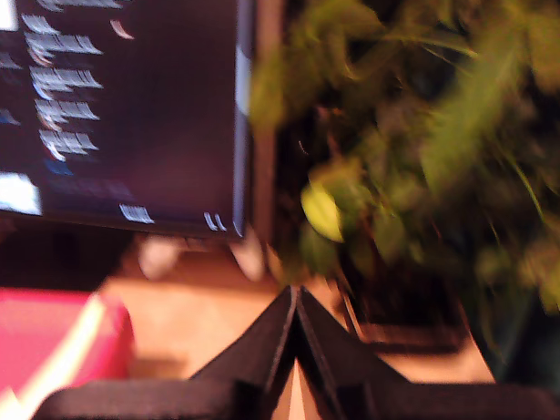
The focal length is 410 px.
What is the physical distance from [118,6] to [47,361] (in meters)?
0.28

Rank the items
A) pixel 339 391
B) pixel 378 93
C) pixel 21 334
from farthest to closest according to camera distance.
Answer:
pixel 378 93 → pixel 21 334 → pixel 339 391

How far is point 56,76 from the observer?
0.37 meters

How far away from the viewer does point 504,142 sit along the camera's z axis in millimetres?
322

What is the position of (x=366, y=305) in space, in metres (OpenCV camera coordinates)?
(0.099, 0.110, 0.472)

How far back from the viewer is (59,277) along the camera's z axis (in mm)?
521

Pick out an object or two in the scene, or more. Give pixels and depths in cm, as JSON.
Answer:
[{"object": "shoebox", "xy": [46, 341], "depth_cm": 30.4}]

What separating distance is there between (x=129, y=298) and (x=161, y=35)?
308mm

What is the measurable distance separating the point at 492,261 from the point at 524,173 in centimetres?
8.2

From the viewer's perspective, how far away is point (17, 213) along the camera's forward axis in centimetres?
43.8

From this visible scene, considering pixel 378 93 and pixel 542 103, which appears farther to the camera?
pixel 378 93

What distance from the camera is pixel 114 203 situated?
1.368 feet

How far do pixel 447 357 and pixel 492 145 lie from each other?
242 mm

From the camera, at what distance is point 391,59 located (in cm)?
37.2

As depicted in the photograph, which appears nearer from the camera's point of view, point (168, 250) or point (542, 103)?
point (542, 103)

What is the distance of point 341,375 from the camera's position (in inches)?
3.11

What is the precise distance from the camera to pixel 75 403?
5.5 cm

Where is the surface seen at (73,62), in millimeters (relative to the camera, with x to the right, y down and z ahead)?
(-180, -129, 366)
